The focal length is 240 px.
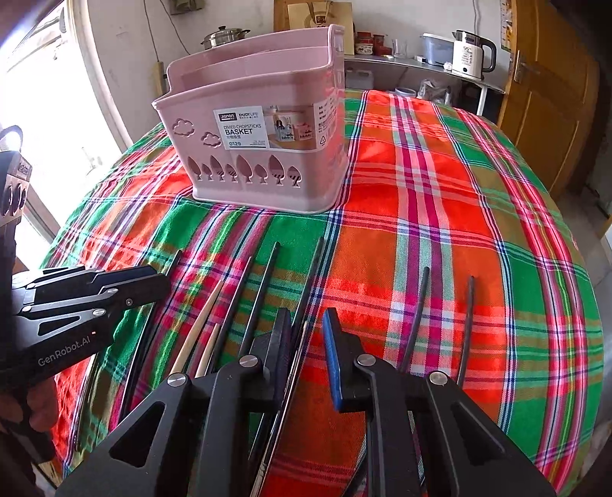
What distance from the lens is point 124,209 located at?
0.223 metres

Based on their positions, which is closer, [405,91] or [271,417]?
[271,417]

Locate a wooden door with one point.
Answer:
(546, 95)

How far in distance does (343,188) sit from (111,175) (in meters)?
0.406

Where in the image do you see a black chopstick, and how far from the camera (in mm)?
(309, 283), 146 mm

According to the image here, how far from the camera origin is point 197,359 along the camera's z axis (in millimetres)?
123

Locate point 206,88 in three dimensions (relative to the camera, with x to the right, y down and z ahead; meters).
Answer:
(-0.063, -0.110, 0.114)

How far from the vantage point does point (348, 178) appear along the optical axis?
20.2 cm

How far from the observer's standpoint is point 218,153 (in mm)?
164

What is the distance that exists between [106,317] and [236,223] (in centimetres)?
12.2

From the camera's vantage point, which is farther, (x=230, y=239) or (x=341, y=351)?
(x=230, y=239)

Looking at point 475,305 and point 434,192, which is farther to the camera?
point 434,192

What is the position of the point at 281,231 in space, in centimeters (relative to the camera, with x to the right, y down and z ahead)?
(-1.7, -1.9, 17.3)

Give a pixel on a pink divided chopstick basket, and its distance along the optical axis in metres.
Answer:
(264, 141), 0.145 metres

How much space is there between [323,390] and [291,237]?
0.105 meters

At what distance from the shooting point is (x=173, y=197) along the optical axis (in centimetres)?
21.5

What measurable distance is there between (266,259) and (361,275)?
6.4cm

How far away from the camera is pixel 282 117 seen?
4.92 inches

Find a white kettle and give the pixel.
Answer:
(472, 53)

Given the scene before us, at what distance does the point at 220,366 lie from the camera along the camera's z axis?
0.120 m

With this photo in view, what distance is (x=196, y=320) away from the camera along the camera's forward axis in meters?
0.136
